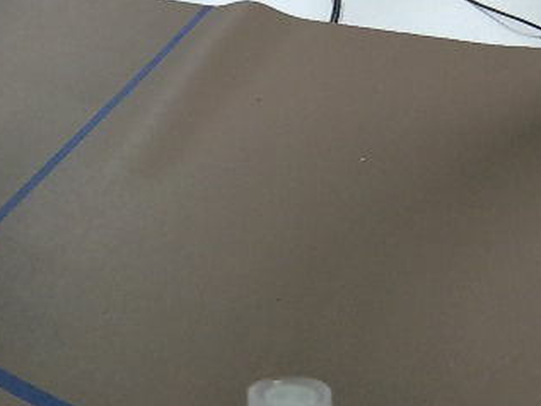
Input: Is pixel (466, 251) more than 30 cm from where the picture was taken?
Output: Yes.
Input: From the camera, how far is pixel (140, 208) (cm)?
Output: 55.9 cm.
Input: depth of pixel (244, 195)
In cm, please.
Output: 55.2 cm.
Input: What depth would a depth sensor at the camera report for pixel (328, 173) (cm)?
Output: 55.3 cm.
Input: How far is pixel (301, 144) from me, looking through this camera (cm)?
Output: 58.0 cm.
Input: How far does pixel (84, 226) lie from the point of view of this shot (cm)?
Output: 55.6 cm.
Input: Along the viewing direction, how far away is pixel (436, 62) (cm)?
Output: 62.3 cm.
Input: what is distance between pixel (84, 226) and pixel (301, 144)
In cm, please.
Output: 16.8 cm.
